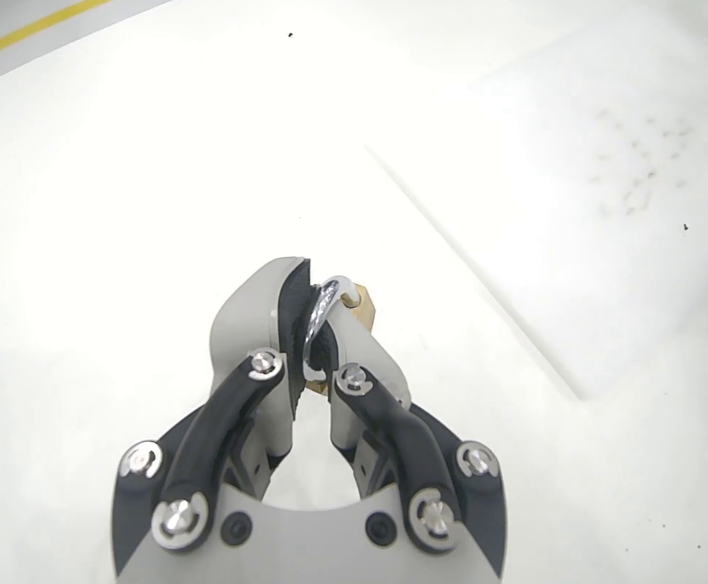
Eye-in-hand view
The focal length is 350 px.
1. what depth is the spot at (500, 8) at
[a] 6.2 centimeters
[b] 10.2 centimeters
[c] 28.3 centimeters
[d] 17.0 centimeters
[c] 28.3 centimeters
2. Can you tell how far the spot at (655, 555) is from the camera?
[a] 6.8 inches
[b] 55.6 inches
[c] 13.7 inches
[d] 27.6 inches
[a] 6.8 inches
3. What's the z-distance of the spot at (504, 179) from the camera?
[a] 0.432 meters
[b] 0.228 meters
[b] 0.228 meters
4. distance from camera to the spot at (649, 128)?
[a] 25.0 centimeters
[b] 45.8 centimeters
[a] 25.0 centimeters
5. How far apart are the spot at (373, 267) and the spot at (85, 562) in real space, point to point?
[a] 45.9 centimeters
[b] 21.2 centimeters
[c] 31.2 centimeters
[b] 21.2 centimeters
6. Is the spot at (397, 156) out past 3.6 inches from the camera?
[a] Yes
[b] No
[a] Yes
